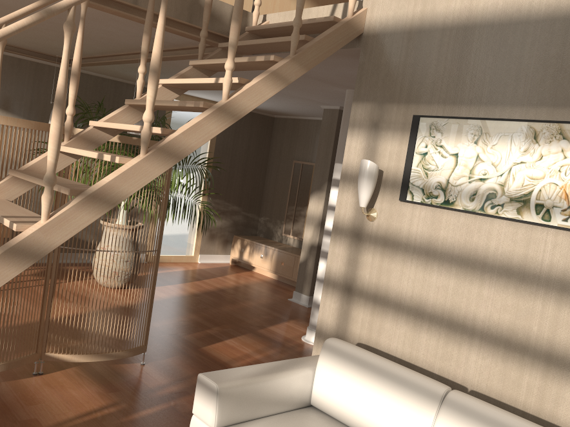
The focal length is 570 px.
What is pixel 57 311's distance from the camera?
5159mm

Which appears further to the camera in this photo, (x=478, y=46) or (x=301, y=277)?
(x=301, y=277)

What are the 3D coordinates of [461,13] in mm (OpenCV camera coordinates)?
(942, -1065, 3043)

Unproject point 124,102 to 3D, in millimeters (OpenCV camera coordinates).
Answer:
(-2086, -1438, 7357)

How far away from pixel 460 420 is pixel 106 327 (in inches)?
133

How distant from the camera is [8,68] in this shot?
6360mm

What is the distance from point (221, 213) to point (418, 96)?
5.80 meters

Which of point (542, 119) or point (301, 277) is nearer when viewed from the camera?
point (542, 119)

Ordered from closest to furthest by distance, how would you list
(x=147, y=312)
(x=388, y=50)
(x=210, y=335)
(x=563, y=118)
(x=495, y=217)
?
(x=563, y=118)
(x=495, y=217)
(x=388, y=50)
(x=147, y=312)
(x=210, y=335)

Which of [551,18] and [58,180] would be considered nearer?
[551,18]

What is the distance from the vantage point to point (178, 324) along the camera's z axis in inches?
210

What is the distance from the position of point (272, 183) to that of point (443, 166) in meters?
6.10

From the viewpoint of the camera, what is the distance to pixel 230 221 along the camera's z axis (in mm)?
8850

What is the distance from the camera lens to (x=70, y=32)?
2353mm

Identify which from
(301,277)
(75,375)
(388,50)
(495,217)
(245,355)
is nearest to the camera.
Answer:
(495,217)

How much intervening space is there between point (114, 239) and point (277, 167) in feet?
11.4

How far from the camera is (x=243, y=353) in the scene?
4830 millimetres

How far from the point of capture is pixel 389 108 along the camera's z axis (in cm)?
336

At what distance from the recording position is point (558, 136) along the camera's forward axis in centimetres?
264

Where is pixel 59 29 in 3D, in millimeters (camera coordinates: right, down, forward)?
(-1939, -1586, 4862)

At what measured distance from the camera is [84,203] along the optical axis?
250 centimetres

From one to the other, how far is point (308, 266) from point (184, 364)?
2.79 m

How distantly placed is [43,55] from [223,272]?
364cm
